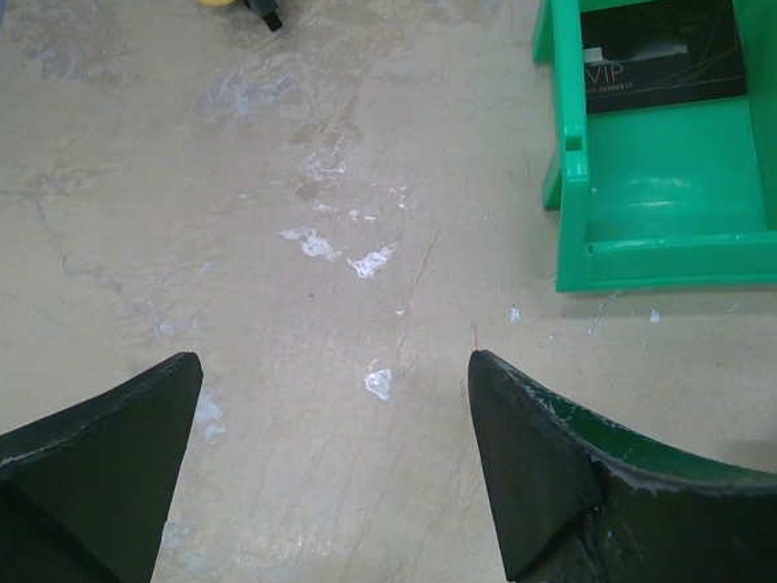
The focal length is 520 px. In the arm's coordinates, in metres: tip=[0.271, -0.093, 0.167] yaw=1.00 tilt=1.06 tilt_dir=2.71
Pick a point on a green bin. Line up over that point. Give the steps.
Green bin: pixel (664, 192)
Where the gripper would land: (405, 375)
Error right in the picture ≈ 0.143 m
Error up in the picture ≈ 0.095 m
Picture right, in the arm's axes = (cos(yaw), sin(yaw)) = (cos(1.00), sin(1.00)) = (0.540, 0.841)
Picture up, in the arm's axes = (-sin(yaw), cos(yaw)) = (-0.841, 0.540)
Move = error right × picture right + error up × picture up = 0.143 × (0.540, 0.841) + 0.095 × (-0.841, 0.540) = (-0.003, 0.172) m
Goal = tip + move = (0.271, -0.093) + (-0.003, 0.172) = (0.268, 0.079) m
Distance to move = √((-0.003)² + 0.172²) = 0.172 m
Already lined up (within 0.02 m)? 0.172 ≥ 0.02, so no
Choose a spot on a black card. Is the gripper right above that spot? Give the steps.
Black card: pixel (658, 53)
Where the gripper would land: (405, 375)
Error right in the picture ≈ 0.148 m
Error up in the picture ≈ 0.175 m
Picture right, in the arm's axes = (cos(yaw), sin(yaw)) = (cos(1.00), sin(1.00)) = (0.540, 0.841)
Picture up, in the arm's axes = (-sin(yaw), cos(yaw)) = (-0.841, 0.540)
Move = error right × picture right + error up × picture up = 0.148 × (0.540, 0.841) + 0.175 × (-0.841, 0.540) = (-0.067, 0.219) m
Goal = tip + move = (0.271, -0.093) + (-0.067, 0.219) = (0.204, 0.126) m
Distance to move = √((-0.067)² + 0.219²) = 0.229 m
Lined up (within 0.02 m)? 0.229 ≥ 0.02, so no
